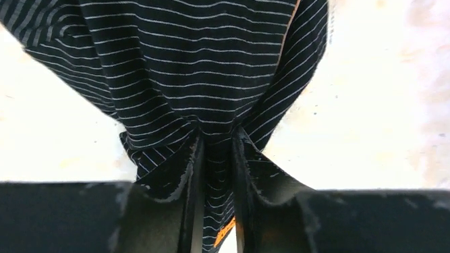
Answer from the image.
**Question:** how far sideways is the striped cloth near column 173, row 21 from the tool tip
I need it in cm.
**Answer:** left by 2.1

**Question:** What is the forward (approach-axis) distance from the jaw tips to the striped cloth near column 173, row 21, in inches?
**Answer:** 1.3

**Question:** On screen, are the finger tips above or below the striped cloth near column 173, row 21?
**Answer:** below

